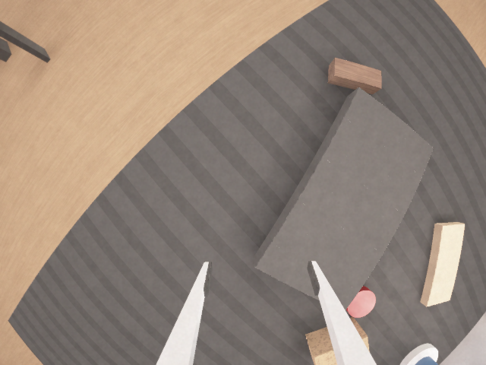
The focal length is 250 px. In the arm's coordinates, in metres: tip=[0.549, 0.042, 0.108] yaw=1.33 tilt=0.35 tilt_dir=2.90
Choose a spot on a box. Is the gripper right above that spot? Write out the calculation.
Box: at (347, 201)
Where the gripper would land: (253, 225)
Error right in the image ~ 0.109 m
Error up in the image ~ 0.034 m
Image right, in the arm's axes = (cos(yaw), sin(yaw)) = (cos(1.33), sin(1.33)) = (0.238, 0.971)
Image up, in the arm's axes = (-sin(yaw), cos(yaw)) = (-0.971, 0.238)
Move = error right * image right + error up * image up = 0.109 * (0.238, 0.971) + 0.034 * (-0.971, 0.238) = (-0.007, 0.114) m
Target = tip + move = (0.549, 0.042) + (-0.007, 0.114) = (0.542, 0.156) m
Length of the move = sqrt((-0.007)**2 + 0.114**2) = 0.114 m
Lined up (within 0.02 m)? 0.114 >= 0.02, so no
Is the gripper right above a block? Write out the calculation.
Block: at (354, 76)
Where the gripper would land: (253, 225)
Error right in the image ~ 0.131 m
Error up in the image ~ 0.194 m
Image right, in the arm's axes = (cos(yaw), sin(yaw)) = (cos(1.33), sin(1.33)) = (0.238, 0.971)
Image up, in the arm's axes = (-sin(yaw), cos(yaw)) = (-0.971, 0.238)
Move = error right * image right + error up * image up = 0.131 * (0.238, 0.971) + 0.194 * (-0.971, 0.238) = (-0.157, 0.173) m
Target = tip + move = (0.549, 0.042) + (-0.157, 0.173) = (0.392, 0.215) m
Length of the move = sqrt((-0.157)**2 + 0.173**2) = 0.234 m
Lined up (within 0.02 m)? 0.234 >= 0.02, so no
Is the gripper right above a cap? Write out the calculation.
Cap: at (362, 303)
Where the gripper would land: (253, 225)
Error right in the image ~ 0.157 m
Error up in the image ~ -0.117 m
Image right, in the arm's axes = (cos(yaw), sin(yaw)) = (cos(1.33), sin(1.33)) = (0.238, 0.971)
Image up, in the arm's axes = (-sin(yaw), cos(yaw)) = (-0.971, 0.238)
Move = error right * image right + error up * image up = 0.157 * (0.238, 0.971) + (-0.117) * (-0.971, 0.238) = (0.151, 0.125) m
Target = tip + move = (0.549, 0.042) + (0.151, 0.125) = (0.700, 0.167) m
Length of the move = sqrt(0.151**2 + 0.125**2) = 0.196 m
Lined up (within 0.02 m)? 0.196 >= 0.02, so no
